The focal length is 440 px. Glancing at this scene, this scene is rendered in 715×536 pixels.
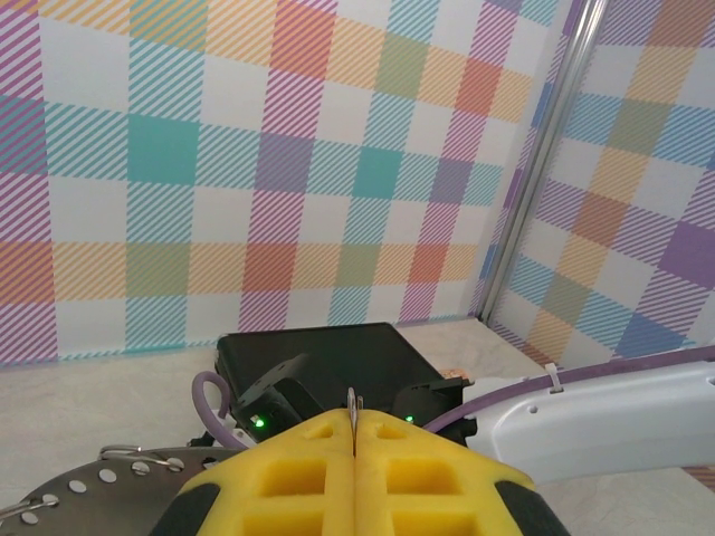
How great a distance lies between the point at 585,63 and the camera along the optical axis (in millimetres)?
854

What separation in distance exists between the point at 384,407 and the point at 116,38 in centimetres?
55.4

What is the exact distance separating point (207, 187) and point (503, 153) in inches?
23.60

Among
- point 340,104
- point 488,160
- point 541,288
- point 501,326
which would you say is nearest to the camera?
point 340,104

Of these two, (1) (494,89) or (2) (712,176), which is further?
(1) (494,89)

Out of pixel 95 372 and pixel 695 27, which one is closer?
pixel 95 372

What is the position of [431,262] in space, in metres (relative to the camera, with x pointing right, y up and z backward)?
(0.171, 0.014, -0.933)

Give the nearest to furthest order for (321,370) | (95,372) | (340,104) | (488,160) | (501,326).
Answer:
(321,370)
(95,372)
(340,104)
(488,160)
(501,326)

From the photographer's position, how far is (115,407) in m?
0.55

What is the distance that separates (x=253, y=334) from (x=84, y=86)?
379mm

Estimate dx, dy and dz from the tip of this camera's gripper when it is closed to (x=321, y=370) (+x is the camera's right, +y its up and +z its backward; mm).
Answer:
(-23, -38, -226)

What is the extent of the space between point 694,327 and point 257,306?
0.73m

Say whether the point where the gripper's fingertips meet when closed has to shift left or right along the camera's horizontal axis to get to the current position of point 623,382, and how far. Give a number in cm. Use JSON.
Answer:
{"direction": "right", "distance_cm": 16.3}

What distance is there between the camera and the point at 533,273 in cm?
97.5

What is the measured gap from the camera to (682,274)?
0.73 m

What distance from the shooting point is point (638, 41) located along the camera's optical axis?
77.5cm

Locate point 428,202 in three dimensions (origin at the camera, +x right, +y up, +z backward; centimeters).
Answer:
(15.1, 13.1, -85.8)

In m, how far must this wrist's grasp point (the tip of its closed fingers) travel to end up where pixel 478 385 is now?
0.24

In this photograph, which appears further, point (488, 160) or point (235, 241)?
point (488, 160)

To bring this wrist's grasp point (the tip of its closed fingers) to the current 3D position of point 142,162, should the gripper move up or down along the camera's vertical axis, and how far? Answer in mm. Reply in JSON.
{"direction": "up", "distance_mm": 178}

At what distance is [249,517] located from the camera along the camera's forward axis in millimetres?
58

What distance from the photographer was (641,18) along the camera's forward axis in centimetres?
77.0

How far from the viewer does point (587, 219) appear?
0.87m

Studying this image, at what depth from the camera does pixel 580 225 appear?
2.893 ft

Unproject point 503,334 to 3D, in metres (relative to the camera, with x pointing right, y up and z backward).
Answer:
(0.364, -0.155, -1.047)

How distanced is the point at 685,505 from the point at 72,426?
2.630ft

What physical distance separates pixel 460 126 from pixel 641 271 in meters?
0.42
